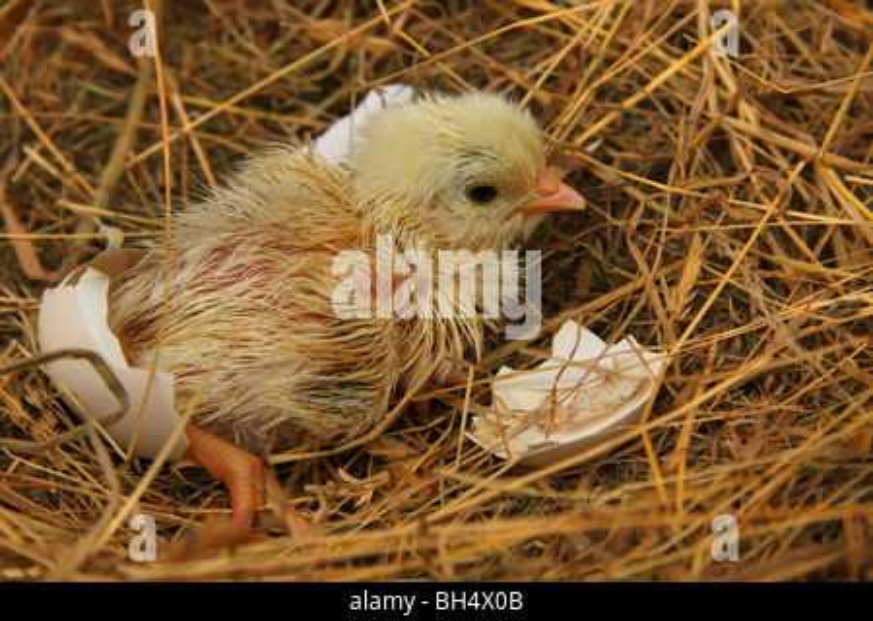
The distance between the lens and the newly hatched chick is 169 millimetres.
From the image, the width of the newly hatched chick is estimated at 44 millimetres.
